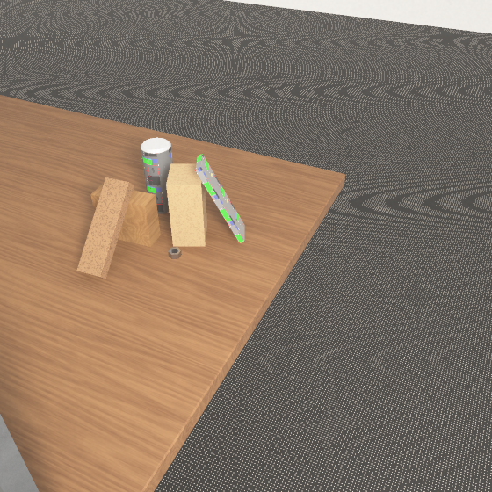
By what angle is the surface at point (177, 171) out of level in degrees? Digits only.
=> 0
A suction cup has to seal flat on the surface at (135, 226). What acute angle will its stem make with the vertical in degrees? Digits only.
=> 90
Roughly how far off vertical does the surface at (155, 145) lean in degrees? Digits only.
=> 89
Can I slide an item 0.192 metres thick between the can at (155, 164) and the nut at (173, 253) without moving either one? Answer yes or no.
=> no
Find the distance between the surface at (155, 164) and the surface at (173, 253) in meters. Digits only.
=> 0.162
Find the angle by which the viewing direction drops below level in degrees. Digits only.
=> 39
